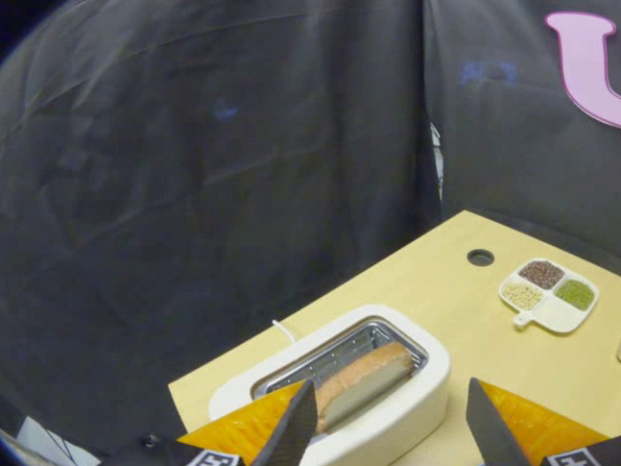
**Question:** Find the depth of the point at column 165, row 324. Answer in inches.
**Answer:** 27 inches

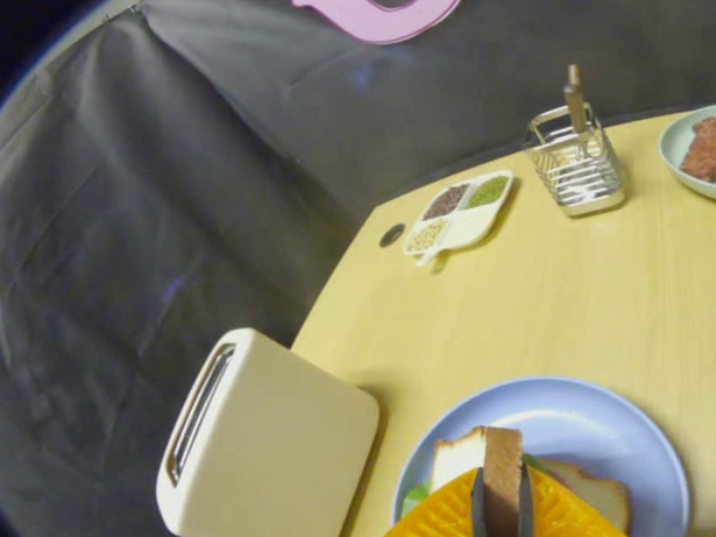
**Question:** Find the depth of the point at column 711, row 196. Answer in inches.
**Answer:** 9 inches

